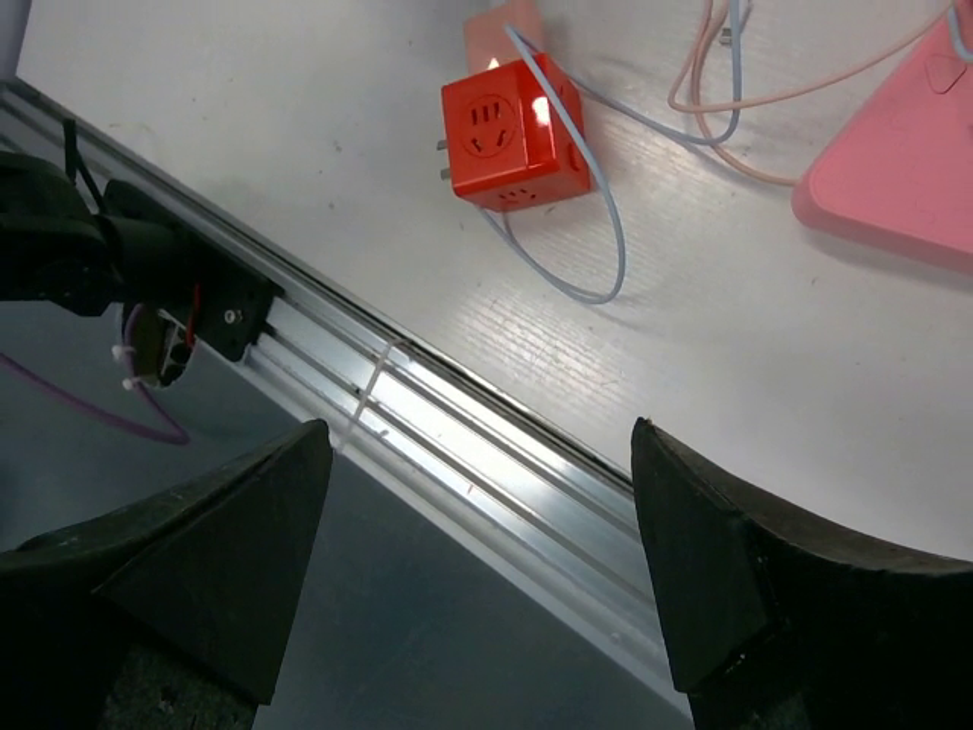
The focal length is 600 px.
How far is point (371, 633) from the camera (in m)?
0.418
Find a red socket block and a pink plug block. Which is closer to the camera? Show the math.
Red socket block: at (514, 158), depth ~ 29.5 cm
Pink plug block: at (890, 186), depth ~ 24.2 cm
Comparison: 24.2 < 29.5
Closer to the camera: pink plug block
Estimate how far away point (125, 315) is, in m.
0.505
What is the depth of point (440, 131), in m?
0.378
